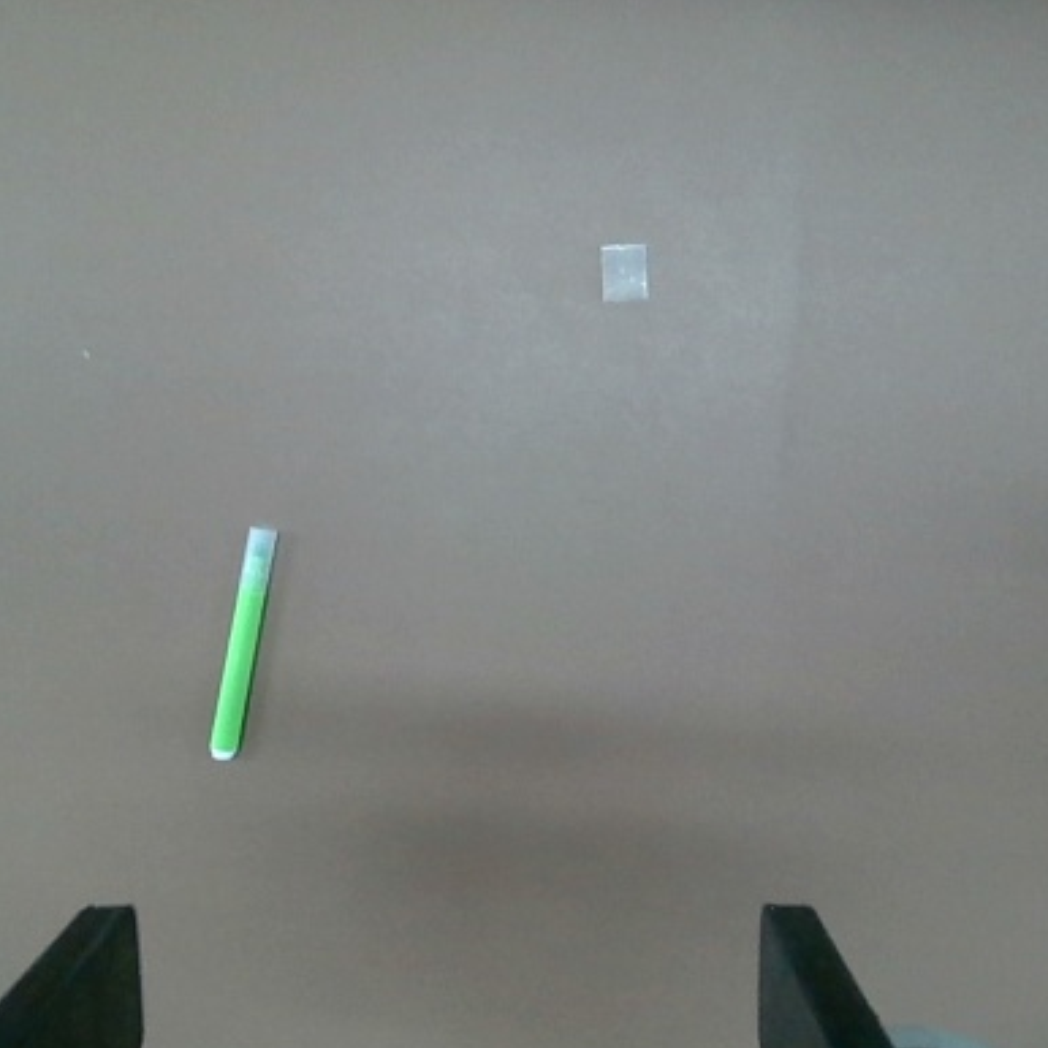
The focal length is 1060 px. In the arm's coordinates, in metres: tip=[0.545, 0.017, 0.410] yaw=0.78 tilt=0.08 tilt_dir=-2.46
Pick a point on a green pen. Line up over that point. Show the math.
Green pen: pixel (242, 644)
Where the gripper would land: (560, 583)
Offset right in the image ≈ -0.172 m
Offset up in the image ≈ -0.029 m
Image right, in the arm's axes = (cos(yaw), sin(yaw)) = (cos(0.78), sin(0.78)) = (0.711, 0.703)
Image up, in the arm's axes = (-sin(yaw), cos(yaw)) = (-0.703, 0.711)
Move = offset right × image right + offset up × image up = -0.172 × (0.711, 0.703) + (-0.029) × (-0.703, 0.711) = (-0.102, -0.142) m
Target = tip + move = (0.545, 0.017) + (-0.102, -0.142) = (0.443, -0.125) m
Distance to move = √((-0.102)² + (-0.142)²) = 0.175 m
Lined up already (within 0.02 m)? 0.175 ≥ 0.02, so no
